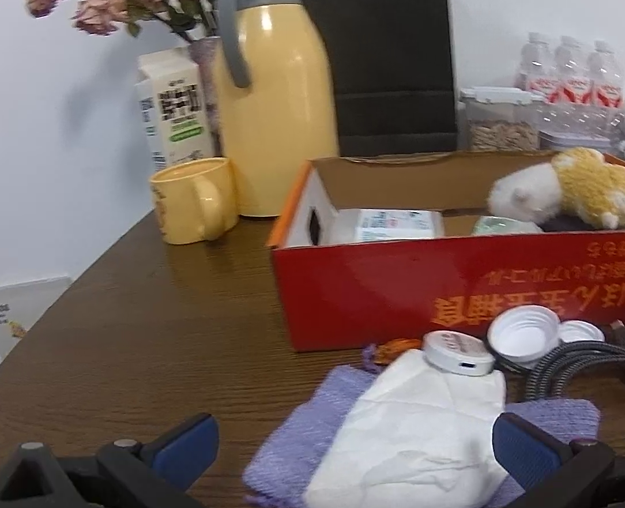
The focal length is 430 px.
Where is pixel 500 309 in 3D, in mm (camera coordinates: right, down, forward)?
(109, 31, 233)

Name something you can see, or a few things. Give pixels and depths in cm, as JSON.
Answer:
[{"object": "purple cloth", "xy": [302, 439], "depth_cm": 18.2}, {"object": "white mask", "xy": [411, 462], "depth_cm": 15.4}]

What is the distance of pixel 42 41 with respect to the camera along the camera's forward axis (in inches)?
26.30

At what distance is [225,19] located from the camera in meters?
0.381

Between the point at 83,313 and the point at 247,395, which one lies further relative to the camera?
the point at 83,313

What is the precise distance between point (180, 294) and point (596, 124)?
673 millimetres

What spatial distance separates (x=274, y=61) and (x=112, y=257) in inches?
11.47

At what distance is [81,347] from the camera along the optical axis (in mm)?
309

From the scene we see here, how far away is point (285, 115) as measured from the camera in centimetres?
46.1

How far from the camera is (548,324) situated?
210 mm

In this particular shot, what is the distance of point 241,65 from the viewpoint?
413mm

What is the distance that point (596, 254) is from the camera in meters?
0.210

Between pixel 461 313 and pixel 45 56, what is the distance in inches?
35.09

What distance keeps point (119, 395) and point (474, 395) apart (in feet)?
0.705

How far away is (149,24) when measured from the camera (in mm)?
654

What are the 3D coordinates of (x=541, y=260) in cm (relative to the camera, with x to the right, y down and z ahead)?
(12.7, 0.1, 21.6)

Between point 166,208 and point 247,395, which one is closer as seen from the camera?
point 247,395

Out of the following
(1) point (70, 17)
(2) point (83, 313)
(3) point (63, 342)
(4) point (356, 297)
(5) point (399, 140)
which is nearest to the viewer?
(4) point (356, 297)
